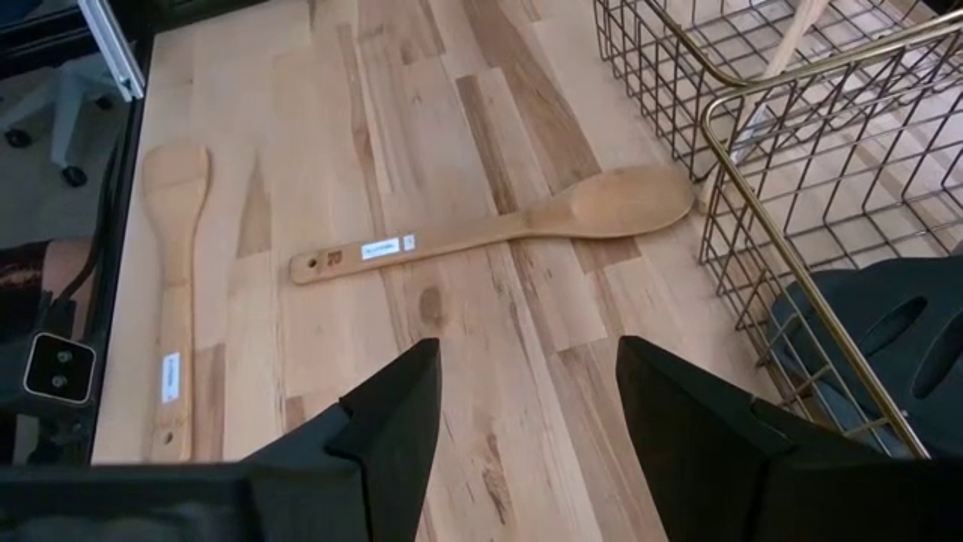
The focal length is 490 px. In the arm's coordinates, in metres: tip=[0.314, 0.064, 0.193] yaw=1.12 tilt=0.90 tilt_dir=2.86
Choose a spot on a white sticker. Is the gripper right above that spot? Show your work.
White sticker: at (408, 243)
Where the gripper would land: (578, 474)
Error right in the picture ≈ -0.114 m
Error up in the picture ≈ 0.164 m
Picture right, in the arm's axes = (cos(yaw), sin(yaw)) = (cos(1.12), sin(1.12)) = (0.436, 0.900)
Picture up, in the arm's axes = (-sin(yaw), cos(yaw)) = (-0.900, 0.436)
Move = error right × picture right + error up × picture up = -0.114 × (0.436, 0.900) + 0.164 × (-0.900, 0.436) = (-0.197, -0.031) m
New position = tip + move = (0.314, 0.064) + (-0.197, -0.031) = (0.117, 0.033) m
Length of the move = √((-0.197)² + (-0.031)²) = 0.199 m
Lined up (within 0.02 m)? 0.199 ≥ 0.02, so no
